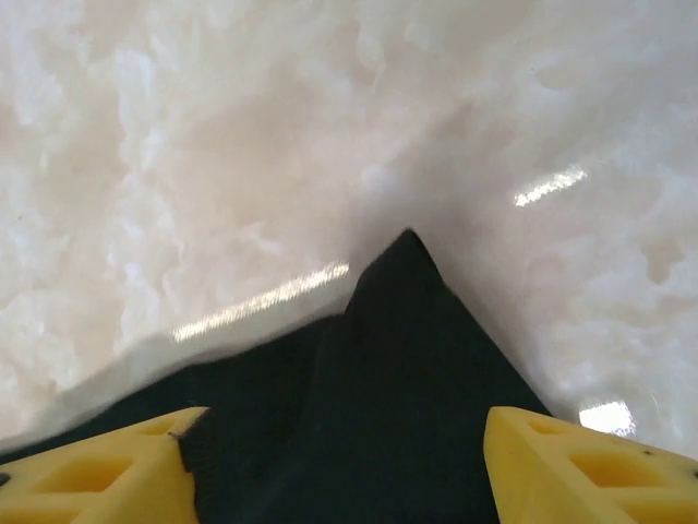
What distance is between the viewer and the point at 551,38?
0.127 meters

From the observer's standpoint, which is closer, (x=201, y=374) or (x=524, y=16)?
(x=524, y=16)

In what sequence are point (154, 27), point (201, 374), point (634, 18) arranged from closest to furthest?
point (634, 18), point (154, 27), point (201, 374)

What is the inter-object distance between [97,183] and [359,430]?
0.147 meters

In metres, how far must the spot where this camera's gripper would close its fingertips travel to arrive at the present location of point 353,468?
0.087

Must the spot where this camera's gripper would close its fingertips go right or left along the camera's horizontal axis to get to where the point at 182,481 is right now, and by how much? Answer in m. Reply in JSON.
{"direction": "left", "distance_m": 0.031}

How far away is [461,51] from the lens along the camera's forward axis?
0.438 ft

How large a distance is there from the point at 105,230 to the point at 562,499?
0.189m

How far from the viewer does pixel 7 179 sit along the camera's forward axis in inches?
7.48

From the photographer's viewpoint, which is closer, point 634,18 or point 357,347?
point 634,18

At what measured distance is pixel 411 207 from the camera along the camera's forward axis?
0.148m

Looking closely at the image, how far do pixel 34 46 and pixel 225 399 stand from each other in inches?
6.42

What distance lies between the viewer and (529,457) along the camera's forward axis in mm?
72

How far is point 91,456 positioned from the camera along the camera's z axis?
0.071 meters

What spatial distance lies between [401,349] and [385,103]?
0.285ft

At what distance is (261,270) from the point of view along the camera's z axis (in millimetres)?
168

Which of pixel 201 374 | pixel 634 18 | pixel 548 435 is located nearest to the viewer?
pixel 548 435

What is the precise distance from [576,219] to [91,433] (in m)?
0.233

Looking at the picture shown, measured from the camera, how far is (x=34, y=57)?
17.2 centimetres

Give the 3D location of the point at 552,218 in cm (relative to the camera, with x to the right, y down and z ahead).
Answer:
(6.5, -1.5, 13.8)

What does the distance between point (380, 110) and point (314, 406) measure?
0.368ft

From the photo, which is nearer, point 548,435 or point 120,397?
point 548,435

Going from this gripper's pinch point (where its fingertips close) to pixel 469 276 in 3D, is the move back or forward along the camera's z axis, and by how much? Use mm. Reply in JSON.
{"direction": "forward", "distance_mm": 55}

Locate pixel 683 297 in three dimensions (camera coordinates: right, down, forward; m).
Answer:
(0.105, 0.010, 0.133)

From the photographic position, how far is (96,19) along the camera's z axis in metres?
0.162

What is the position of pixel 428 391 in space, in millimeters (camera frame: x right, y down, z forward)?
(29, 46, 159)

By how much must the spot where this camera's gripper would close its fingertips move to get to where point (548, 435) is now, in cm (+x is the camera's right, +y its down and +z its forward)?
(3.5, -0.5, -1.7)
